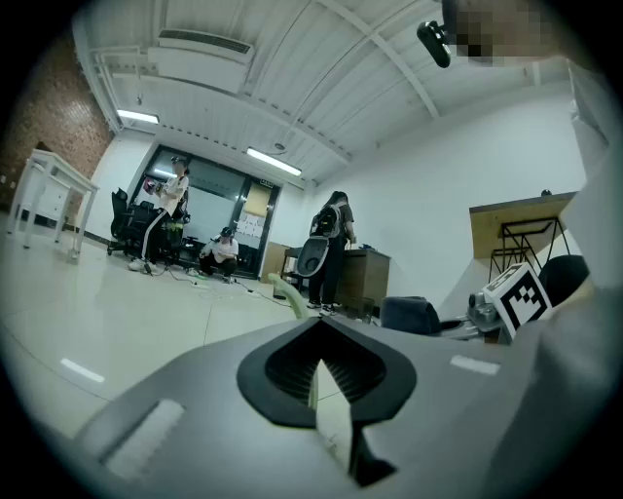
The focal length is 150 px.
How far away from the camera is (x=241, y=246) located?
333.3 cm

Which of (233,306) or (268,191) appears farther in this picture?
(268,191)

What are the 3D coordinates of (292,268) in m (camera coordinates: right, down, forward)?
(-0.531, 0.484, 3.249)

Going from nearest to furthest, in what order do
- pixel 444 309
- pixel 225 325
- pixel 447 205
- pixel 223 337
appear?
pixel 223 337
pixel 225 325
pixel 444 309
pixel 447 205

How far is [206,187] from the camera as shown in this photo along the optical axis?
294.8cm

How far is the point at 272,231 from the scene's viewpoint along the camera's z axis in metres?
3.46

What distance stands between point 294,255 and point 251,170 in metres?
2.57

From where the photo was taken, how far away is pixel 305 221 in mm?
3795

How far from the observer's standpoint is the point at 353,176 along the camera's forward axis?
8.744ft

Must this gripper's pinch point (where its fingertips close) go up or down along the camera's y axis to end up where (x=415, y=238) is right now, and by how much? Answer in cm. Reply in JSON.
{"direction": "up", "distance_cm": 15.2}

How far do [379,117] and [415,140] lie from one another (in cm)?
72.4

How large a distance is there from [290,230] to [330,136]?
2312 mm

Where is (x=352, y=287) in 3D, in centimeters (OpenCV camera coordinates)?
(38.6, 42.2, 149.2)

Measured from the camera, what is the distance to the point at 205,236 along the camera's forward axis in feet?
9.48

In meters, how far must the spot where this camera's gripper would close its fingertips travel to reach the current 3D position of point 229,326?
0.91

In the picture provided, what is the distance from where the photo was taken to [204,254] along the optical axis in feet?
6.91

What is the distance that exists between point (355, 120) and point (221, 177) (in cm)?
330.5

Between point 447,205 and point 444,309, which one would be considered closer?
point 444,309

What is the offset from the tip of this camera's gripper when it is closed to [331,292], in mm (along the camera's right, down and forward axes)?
(156, 439, 1418)

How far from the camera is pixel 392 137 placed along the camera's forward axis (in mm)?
2028

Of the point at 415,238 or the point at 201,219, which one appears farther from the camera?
the point at 201,219

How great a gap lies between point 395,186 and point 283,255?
2.76 m

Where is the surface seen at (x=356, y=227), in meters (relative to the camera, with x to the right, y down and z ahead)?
(0.651, -0.312, 2.299)

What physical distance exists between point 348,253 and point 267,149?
3.08m

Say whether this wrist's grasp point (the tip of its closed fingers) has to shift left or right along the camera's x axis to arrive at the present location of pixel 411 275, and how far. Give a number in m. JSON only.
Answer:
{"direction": "right", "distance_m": 1.030}

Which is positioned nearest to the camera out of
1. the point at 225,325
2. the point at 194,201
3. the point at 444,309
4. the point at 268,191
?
the point at 225,325

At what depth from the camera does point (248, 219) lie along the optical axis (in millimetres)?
3456
